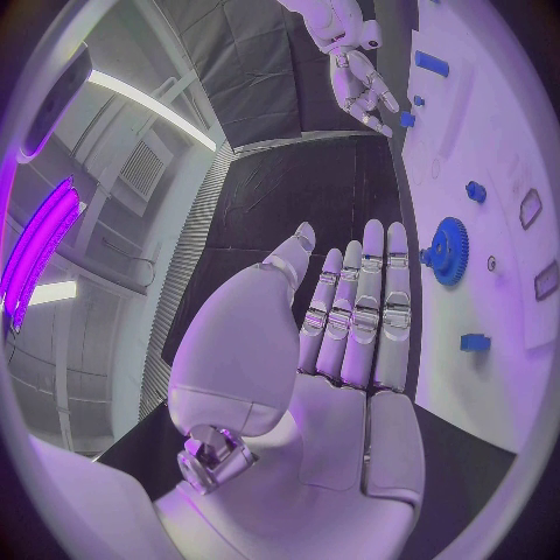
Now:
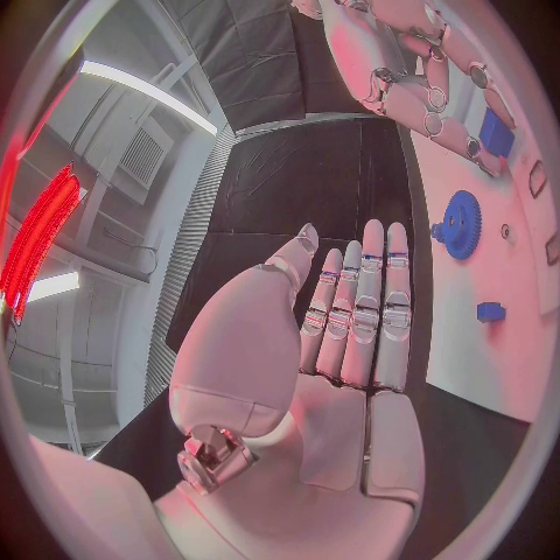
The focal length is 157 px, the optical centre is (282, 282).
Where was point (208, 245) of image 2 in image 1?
[205, 260]
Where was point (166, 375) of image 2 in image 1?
[161, 389]
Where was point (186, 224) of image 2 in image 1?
[183, 238]
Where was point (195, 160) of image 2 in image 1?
[194, 175]
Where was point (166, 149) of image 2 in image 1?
[165, 163]
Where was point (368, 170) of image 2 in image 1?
[362, 187]
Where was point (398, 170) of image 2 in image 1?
[392, 186]
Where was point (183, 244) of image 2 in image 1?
[181, 258]
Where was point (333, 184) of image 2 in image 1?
[328, 202]
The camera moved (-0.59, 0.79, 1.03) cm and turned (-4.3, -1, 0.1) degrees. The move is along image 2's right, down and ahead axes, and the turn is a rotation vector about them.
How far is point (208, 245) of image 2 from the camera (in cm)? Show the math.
In image 1: (205, 260)
Lens distortion: too large to triangulate
Estimated depth ≈ 104.4 cm
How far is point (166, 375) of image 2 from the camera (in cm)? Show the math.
In image 1: (161, 389)
Lens distortion: too large to triangulate
Estimated depth ≈ 102.2 cm
